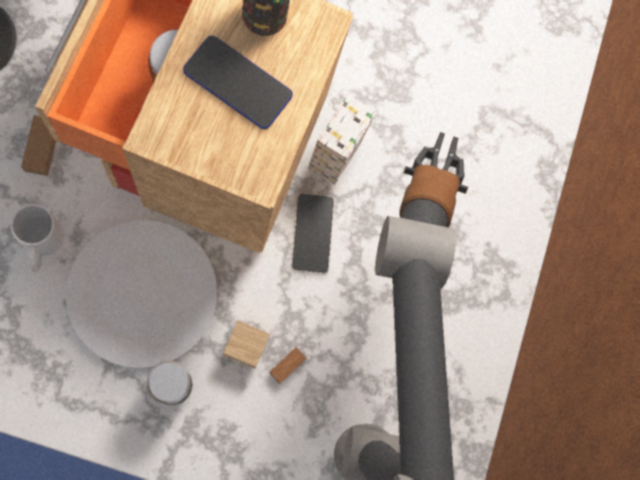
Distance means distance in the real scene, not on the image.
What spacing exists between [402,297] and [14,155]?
795mm

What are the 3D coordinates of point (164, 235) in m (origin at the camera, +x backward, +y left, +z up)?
(-1.492, 0.264, 0.008)

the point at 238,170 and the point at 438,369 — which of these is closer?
the point at 438,369

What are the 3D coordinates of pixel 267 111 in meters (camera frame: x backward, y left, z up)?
(-1.222, 0.073, 0.179)

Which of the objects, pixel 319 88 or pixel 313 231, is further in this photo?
pixel 313 231

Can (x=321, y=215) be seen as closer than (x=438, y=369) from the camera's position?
No

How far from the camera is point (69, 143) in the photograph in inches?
52.69

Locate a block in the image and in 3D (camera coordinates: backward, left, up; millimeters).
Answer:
(246, 344), at (-1425, 119, -169)

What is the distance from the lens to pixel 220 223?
1409mm

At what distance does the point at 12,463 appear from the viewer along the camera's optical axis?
2.231m

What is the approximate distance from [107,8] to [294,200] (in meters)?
0.460

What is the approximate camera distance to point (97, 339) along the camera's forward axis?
4.738 feet

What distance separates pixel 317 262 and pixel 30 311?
0.485 metres

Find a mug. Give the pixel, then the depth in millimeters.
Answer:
[35,230], 1479 millimeters

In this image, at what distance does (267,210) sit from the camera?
3.994ft

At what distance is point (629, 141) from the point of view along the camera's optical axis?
1.340 meters

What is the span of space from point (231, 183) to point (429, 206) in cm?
27.4

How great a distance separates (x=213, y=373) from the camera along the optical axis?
1.467 m

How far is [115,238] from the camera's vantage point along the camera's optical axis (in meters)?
1.482
